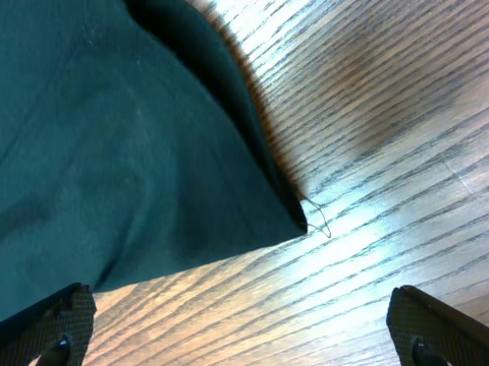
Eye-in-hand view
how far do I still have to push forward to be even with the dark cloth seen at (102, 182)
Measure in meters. 0.071 meters along the approach axis.
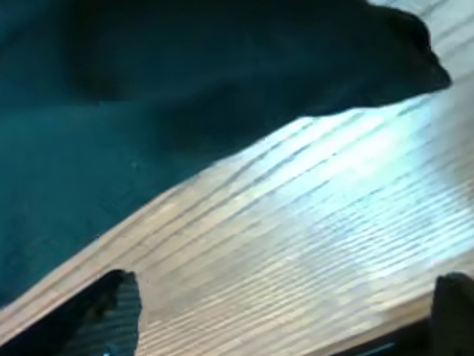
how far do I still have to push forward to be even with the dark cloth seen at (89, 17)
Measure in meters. 0.075 meters along the approach axis.
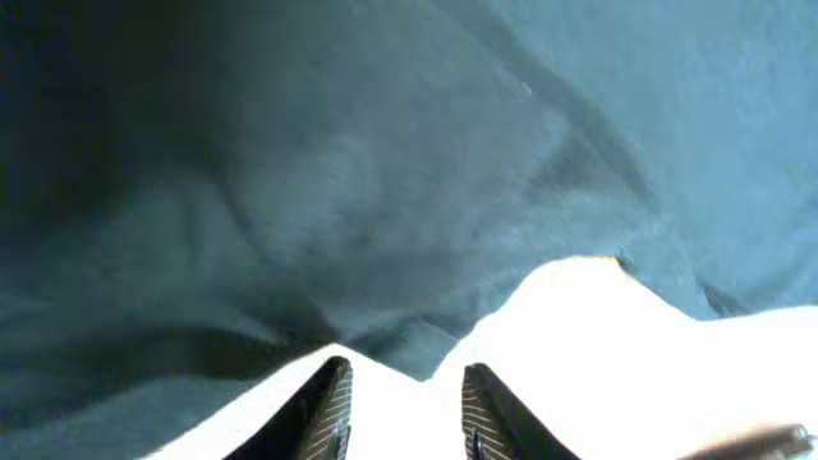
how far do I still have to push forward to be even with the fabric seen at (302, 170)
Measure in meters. 0.028 meters along the approach axis.
